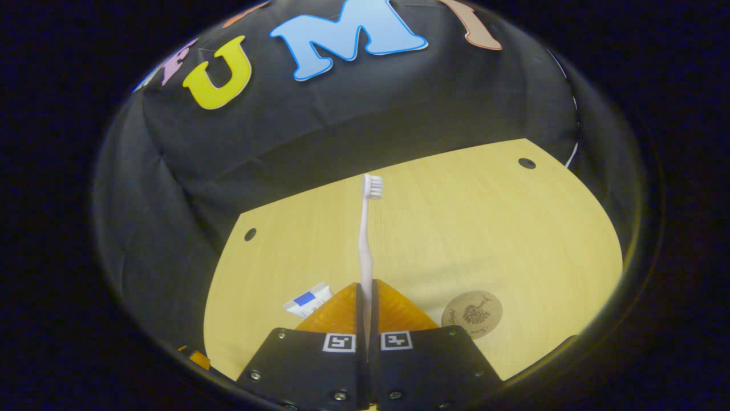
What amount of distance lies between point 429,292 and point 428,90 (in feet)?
1.628

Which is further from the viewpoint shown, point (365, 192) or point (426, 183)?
point (426, 183)

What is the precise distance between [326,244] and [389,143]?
13.66 inches

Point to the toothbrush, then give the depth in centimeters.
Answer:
(366,262), 15.1 centimeters

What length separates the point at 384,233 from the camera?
0.357m

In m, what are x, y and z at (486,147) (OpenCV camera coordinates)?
(0.380, -0.261, 0.435)

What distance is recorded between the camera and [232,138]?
44.3cm

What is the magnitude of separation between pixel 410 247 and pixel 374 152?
33.6 centimetres

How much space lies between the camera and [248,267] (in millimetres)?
418

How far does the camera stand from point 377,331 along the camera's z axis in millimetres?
81

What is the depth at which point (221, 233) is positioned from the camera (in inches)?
29.68

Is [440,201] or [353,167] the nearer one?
[440,201]

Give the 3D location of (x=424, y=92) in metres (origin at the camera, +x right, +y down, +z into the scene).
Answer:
(0.157, -0.365, 0.336)

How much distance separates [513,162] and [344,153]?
1.577 ft

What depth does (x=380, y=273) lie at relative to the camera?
297mm

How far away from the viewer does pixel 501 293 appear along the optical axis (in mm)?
193

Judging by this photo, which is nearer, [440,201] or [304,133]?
[440,201]

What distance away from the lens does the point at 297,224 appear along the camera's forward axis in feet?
1.603
